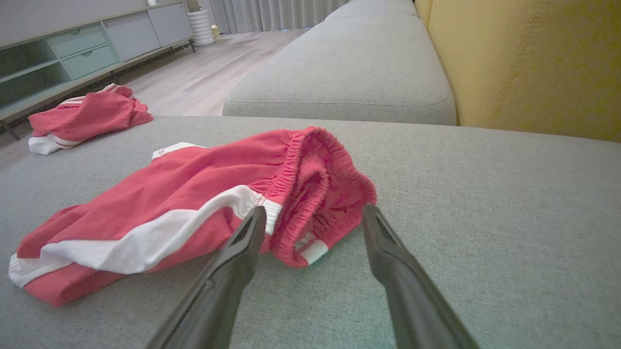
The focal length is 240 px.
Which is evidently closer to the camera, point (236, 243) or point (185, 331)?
point (185, 331)

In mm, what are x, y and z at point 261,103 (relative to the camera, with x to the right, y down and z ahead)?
(-116, -214, 561)

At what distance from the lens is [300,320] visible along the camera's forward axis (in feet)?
0.50

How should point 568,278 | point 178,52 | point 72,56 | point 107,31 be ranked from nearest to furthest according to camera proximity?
1. point 568,278
2. point 72,56
3. point 107,31
4. point 178,52

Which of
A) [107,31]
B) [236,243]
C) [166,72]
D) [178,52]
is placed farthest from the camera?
[178,52]

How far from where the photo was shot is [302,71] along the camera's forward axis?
1.966 feet

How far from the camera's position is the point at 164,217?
149 mm

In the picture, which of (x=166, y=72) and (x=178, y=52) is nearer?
(x=166, y=72)

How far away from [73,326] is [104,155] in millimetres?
271

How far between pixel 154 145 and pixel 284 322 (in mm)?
331

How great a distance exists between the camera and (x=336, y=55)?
0.65 m

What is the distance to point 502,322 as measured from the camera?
0.457 feet

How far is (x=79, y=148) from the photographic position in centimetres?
38.8

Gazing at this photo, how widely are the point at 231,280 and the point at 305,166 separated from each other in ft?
0.32

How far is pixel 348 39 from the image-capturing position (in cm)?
77.1

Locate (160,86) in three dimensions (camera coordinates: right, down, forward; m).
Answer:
(-1.203, -0.864, 1.883)

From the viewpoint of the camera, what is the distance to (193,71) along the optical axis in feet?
6.96

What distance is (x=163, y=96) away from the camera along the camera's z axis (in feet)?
5.57

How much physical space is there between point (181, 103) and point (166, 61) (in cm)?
149.8

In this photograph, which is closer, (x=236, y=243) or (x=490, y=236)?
(x=236, y=243)

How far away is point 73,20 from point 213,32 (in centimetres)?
156.9

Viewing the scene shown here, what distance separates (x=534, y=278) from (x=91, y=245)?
1.023ft

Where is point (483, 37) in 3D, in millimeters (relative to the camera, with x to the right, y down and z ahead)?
(320, -291, 426)
